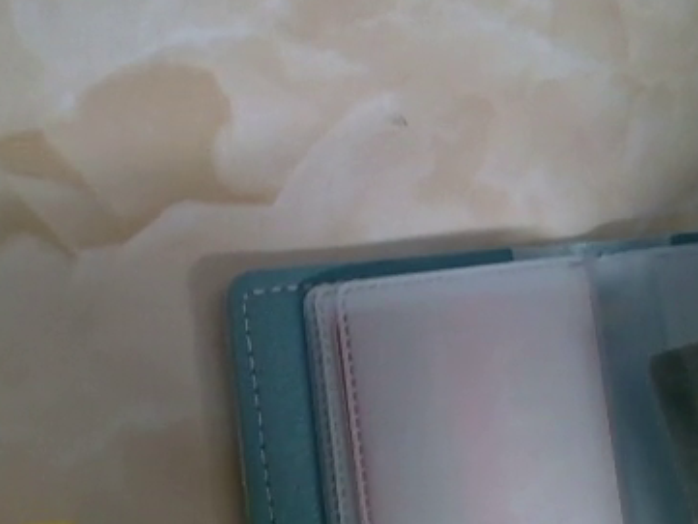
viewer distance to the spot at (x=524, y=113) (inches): 6.3
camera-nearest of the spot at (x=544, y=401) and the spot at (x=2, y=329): spot at (x=2, y=329)
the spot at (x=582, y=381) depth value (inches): 5.8
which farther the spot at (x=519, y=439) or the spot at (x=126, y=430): spot at (x=519, y=439)
